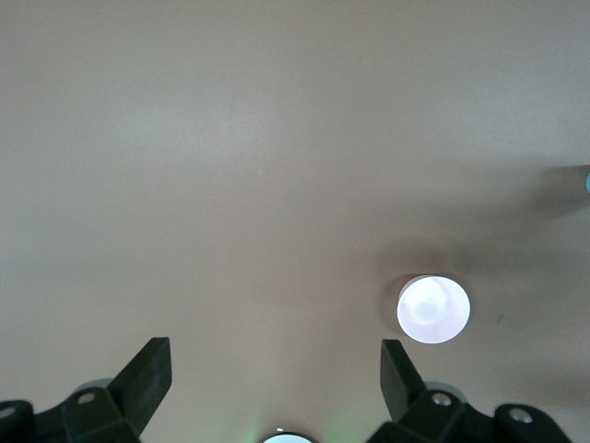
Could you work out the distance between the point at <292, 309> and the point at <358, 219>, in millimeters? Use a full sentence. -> The point at <292, 309> and the point at <358, 219> sit about 204 mm from each other.
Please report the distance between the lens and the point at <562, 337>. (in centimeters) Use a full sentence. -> In this image, the depth of the point at <562, 337> is roughly 63.1 cm.
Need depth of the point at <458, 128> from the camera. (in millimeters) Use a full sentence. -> The camera is separated from the point at <458, 128> by 580 mm.
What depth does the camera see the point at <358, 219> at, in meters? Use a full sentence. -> From where the picture was taken, the point at <358, 219> is about 0.618 m away.
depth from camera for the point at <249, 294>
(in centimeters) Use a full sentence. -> The range from the camera to the point at <249, 294> is 65.6 cm.
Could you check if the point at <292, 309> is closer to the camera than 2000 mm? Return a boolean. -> True
